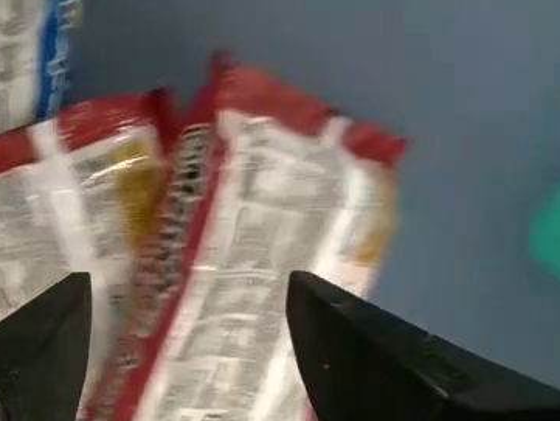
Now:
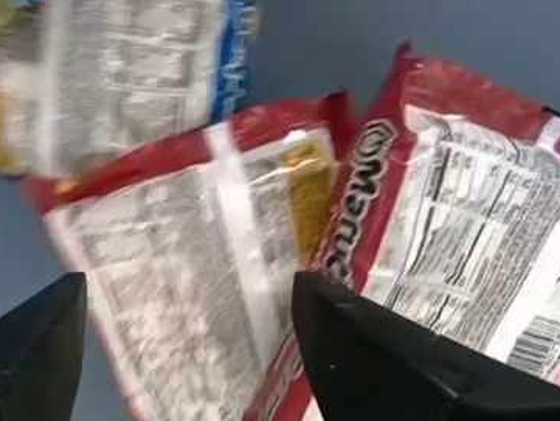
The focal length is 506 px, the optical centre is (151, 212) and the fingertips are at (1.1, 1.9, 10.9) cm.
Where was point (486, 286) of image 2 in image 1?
[285, 266]
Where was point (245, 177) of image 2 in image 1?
[75, 178]
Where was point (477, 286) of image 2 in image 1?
[278, 267]
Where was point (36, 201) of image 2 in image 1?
out of view
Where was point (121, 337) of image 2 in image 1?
out of view
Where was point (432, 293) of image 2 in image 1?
[245, 278]
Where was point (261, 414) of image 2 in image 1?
[102, 402]
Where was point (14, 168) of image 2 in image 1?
out of view
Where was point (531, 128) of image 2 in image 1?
[320, 126]
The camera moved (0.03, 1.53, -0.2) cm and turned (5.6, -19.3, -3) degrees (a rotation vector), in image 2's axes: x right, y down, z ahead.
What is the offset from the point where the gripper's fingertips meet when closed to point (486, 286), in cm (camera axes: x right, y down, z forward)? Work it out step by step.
Same point in image 1: (285, 266)
Lens distortion: small
Corrected for the turn = (285, 266) rotated by (-5.6, 19.3, 3) degrees = (493, 344)
Disparity in y = 344 − 286 = 58 px
Pixels from centre = 344 − 212 = 132 px
Depth = (focal length × move down − pixels from centre × move ahead) / disparity = (506 × 1.53 − 132 × (-0.2)) / 58 = (774.18 − (-26.4)) / 58 = 800.58 / 58 = 13.8 cm
Right of the camera = (x − centre x) × depth / focal length = (486 − 151) × 13.8 / 506 = 9.1 cm
Down from the camera = (y − centre y) × depth / focal length = (286 − 212) × 13.8 / 506 = 2.0 cm
Offset = (right, down, depth) − fingertips = (9.1, 2.0, 13.8) − (1.1, 1.9, 10.9) = (8.0, 0.1, 2.9) cm
Between the fingers? no
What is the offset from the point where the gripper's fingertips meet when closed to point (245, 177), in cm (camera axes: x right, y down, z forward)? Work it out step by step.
Same point in image 1: (75, 178)
Lens distortion: small
Corrected for the turn = (75, 178) rotated by (-5.6, 19.3, 3) degrees = (248, 228)
Disparity in y = 228 − 177 = 51 px
Pixels from centre = 228 − 212 = 16 px
Depth = (focal length × move down − pixels from centre × move ahead) / disparity = (506 × 1.53 − 16 × (-0.2)) / 51 = (774.18 − (-3.2)) / 51 = 777.38 / 51 = 15.2 cm
Right of the camera = (x − centre x) × depth / focal length = (245 − 151) × 15.2 / 506 = 2.8 cm
Down from the camera = (y − centre y) × depth / focal length = (177 − 212) × 15.2 / 506 = -1.1 cm
Offset = (right, down, depth) − fingertips = (2.8, -1.1, 15.2) − (1.1, 1.9, 10.9) = (1.7, -3.0, 4.3) cm
Between the fingers? no
